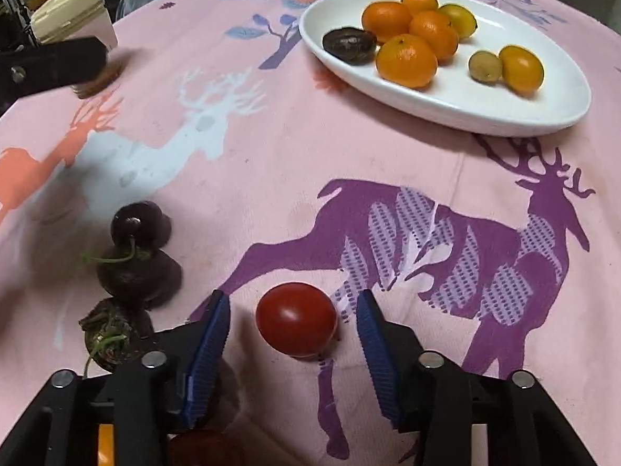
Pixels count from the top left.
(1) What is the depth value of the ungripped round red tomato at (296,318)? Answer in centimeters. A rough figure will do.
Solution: Approximately 11 centimeters.
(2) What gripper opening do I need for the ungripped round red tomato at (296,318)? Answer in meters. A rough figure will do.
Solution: Roughly 0.03 meters.
